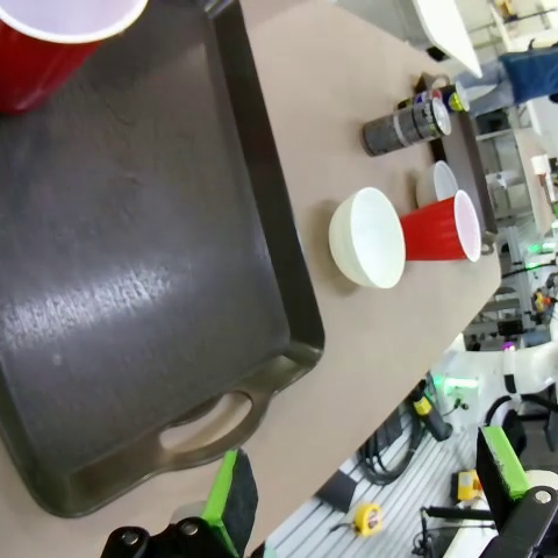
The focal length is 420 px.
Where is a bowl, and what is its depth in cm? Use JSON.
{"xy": [365, 233], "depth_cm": 44.7}
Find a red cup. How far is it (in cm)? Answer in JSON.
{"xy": [441, 231], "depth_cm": 50.8}
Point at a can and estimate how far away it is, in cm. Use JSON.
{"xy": [420, 122], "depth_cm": 49.9}
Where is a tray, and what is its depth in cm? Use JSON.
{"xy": [145, 293], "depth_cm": 28.0}
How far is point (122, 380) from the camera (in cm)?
25.6
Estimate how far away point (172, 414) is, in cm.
28.8
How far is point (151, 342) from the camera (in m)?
0.28
